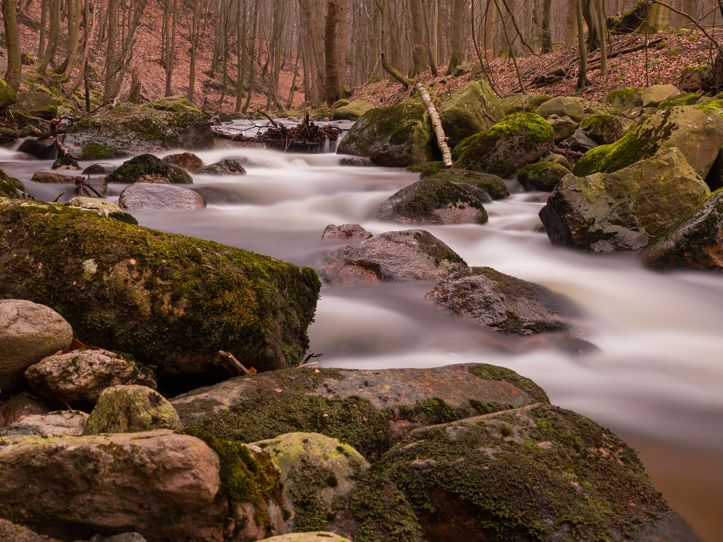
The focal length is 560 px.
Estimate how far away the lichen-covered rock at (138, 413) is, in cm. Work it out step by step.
Edge pixels: (83, 427), (181, 421)
True span ≈ 34.1 cm
Span in the image = √((181 - 83)² + (427 - 421)²) = 98 px
Distance from the camera = focal length × true span / span in the image = 560 × 34.1 / 98 = 194.9 cm
